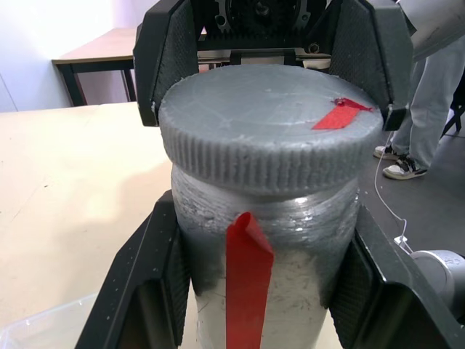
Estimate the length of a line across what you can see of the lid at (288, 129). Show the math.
Physical size ≈ 4.4 cm
Edges: (161, 129), (380, 129)
Apparent size = 380 - 161 = 219 px
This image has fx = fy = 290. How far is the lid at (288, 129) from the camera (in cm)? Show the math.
Distance = focal length * physical size / apparent size = 290 * 4.4 / 219 = 5.8 cm
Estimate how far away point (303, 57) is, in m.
0.13
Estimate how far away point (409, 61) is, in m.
0.07
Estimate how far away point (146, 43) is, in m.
0.07
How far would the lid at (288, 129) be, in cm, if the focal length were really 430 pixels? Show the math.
Distance = focal length * physical size / apparent size = 430 * 4.4 / 219 = 8.6 cm
